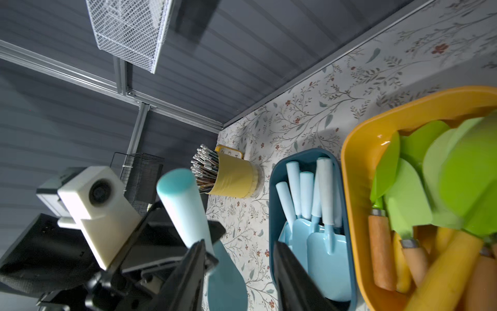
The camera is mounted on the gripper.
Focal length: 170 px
What forward distance along the gripper's pointing direction separates the fingertips from the stored blue shovels at pixel (325,242)?
(A) 24 cm
(B) 7 cm
(C) 13 cm
(D) 44 cm
Answer:
(C) 13 cm
Please report the left/right offset of the stored blue shovels at pixel (325,242) from the gripper.
(A) 14 cm left
(B) 14 cm right
Answer:
(B) 14 cm right
